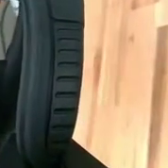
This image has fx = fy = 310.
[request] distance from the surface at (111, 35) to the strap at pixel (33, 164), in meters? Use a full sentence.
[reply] The vector from the surface at (111, 35) to the strap at pixel (33, 164) has a length of 0.450 m.
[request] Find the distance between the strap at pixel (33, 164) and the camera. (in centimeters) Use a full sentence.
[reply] From the viewpoint of this photo, the strap at pixel (33, 164) is 8.9 cm away.
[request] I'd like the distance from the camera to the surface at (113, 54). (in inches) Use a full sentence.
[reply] The estimated depth of the surface at (113, 54) from the camera is 20.0 in.
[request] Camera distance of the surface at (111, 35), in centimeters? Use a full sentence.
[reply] In this image, the depth of the surface at (111, 35) is roughly 52.3 cm.
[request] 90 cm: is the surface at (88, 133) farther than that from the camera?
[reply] No.
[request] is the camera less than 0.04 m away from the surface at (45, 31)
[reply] No.
